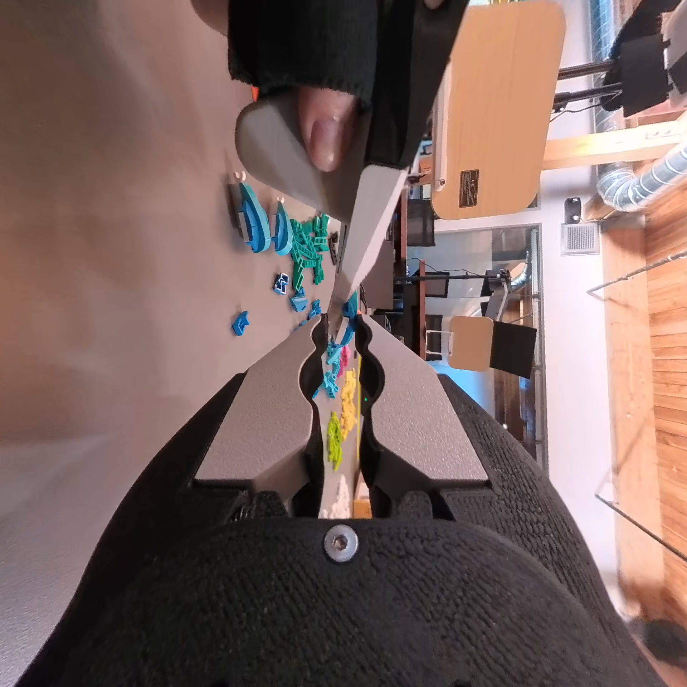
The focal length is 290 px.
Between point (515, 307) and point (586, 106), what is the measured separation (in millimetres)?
2548

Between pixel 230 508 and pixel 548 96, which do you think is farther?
pixel 548 96

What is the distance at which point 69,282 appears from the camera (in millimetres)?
91

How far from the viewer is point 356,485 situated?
0.575m

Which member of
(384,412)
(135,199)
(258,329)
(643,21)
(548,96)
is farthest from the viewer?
(643,21)

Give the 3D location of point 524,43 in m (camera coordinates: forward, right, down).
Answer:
(0.521, 0.327, -0.543)

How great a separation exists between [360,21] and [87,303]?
11.4cm

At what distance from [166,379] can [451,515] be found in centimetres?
12.3

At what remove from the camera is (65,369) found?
0.295 ft

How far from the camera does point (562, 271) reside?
3.585m

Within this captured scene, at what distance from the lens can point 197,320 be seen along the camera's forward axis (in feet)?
0.479

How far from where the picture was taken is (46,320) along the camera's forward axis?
0.085m

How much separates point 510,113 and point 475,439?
746 millimetres

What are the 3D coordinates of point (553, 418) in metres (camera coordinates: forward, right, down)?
(3.527, 2.568, 0.913)

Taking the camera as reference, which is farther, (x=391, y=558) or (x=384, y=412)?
(x=384, y=412)

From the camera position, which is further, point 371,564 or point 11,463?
point 11,463

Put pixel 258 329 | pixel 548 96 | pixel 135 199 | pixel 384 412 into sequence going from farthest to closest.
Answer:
pixel 548 96 → pixel 258 329 → pixel 135 199 → pixel 384 412

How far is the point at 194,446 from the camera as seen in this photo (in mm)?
72

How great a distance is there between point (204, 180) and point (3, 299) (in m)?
0.105

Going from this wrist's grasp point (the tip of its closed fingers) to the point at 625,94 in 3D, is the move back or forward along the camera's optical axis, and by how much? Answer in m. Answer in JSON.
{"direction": "forward", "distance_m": 0.502}

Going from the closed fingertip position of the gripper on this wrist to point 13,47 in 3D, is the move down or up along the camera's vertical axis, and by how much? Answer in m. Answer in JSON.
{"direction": "up", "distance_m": 0.066}

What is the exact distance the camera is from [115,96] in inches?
4.10

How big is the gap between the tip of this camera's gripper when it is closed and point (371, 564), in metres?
0.117

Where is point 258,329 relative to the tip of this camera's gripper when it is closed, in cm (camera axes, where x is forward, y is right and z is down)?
(5.0, -6.0, 0.4)

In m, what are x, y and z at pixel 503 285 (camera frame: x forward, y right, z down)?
(1.678, 0.934, -0.338)

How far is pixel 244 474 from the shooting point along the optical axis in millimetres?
65

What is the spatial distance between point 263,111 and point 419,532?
12.4cm
